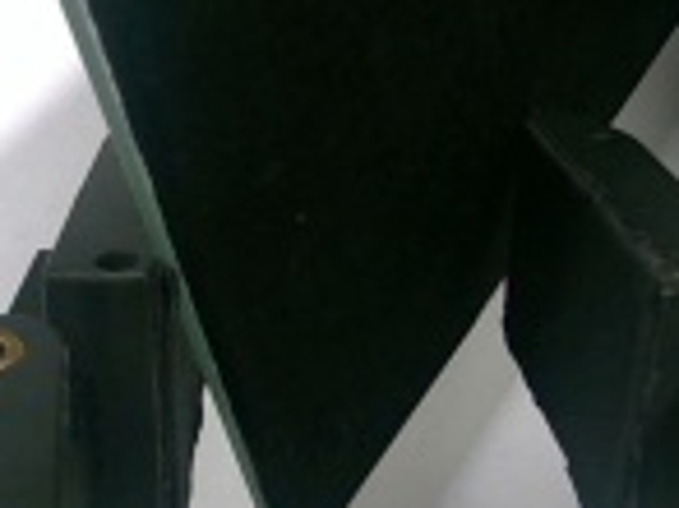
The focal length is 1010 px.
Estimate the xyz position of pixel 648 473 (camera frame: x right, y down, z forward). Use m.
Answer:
(0.025, 0.018, 0.084)

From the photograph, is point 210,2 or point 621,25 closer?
point 210,2

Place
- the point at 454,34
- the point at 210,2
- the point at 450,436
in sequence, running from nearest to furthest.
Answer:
the point at 210,2 → the point at 454,34 → the point at 450,436

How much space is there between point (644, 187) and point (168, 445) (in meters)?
0.048

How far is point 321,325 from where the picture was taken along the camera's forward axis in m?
0.095

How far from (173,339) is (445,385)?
2.62 inches

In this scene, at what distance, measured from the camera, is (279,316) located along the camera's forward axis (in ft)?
0.282

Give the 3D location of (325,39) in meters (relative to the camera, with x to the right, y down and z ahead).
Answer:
(-0.001, -0.017, 0.081)

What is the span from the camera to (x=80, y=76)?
0.175 meters

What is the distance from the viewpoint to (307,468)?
105 mm

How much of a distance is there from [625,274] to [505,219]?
26 millimetres

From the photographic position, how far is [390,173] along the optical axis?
9.4 cm

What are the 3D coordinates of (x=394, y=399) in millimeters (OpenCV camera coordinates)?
(6, 16, 112)

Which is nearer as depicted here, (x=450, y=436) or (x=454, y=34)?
(x=454, y=34)

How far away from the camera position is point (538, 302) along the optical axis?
0.331ft

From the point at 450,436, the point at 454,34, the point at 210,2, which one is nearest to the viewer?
the point at 210,2

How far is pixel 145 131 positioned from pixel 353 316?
37 mm

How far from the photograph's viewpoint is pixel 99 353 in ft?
0.260

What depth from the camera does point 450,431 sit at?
0.138 m

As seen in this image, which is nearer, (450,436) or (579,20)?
(579,20)

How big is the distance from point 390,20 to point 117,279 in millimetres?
36

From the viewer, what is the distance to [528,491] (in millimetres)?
133
